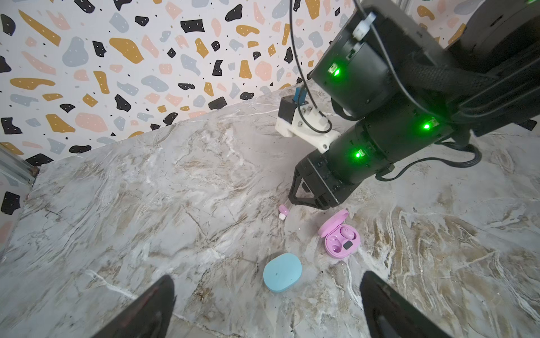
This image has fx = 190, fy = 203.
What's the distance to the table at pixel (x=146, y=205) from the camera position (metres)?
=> 0.395 m from the camera.
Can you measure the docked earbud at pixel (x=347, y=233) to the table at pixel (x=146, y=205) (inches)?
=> ~15.5 in
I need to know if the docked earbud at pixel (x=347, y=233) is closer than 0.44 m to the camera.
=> Yes.
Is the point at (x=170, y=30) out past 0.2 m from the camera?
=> Yes.
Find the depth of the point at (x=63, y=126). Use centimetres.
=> 47.7 cm or so.
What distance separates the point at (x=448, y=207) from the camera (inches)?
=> It's roughly 13.4 in from the lens.
